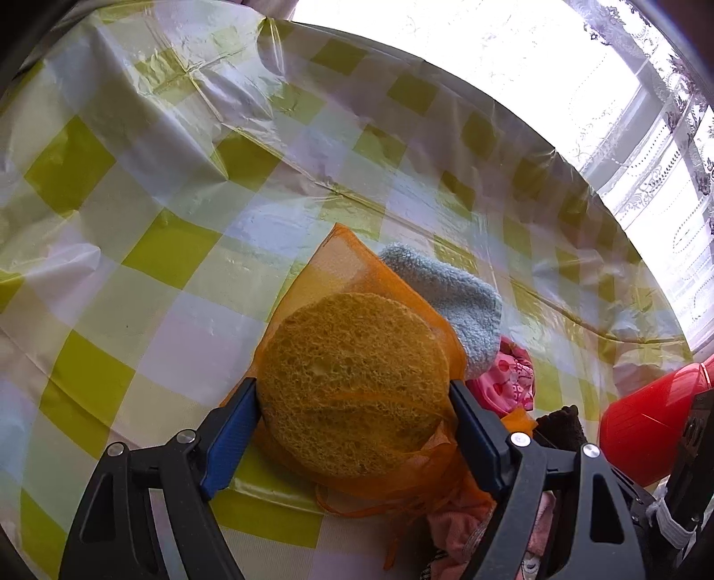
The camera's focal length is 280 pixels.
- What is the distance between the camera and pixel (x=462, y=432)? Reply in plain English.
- 3.6 inches, roughly.
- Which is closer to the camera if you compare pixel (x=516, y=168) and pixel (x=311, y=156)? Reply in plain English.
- I'd say pixel (x=311, y=156).
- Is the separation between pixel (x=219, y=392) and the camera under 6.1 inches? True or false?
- True
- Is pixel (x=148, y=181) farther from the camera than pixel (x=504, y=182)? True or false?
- False
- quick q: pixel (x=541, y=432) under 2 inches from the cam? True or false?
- False
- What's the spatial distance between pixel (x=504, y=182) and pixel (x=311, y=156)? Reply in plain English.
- Roughly 11.2 inches in a straight line.
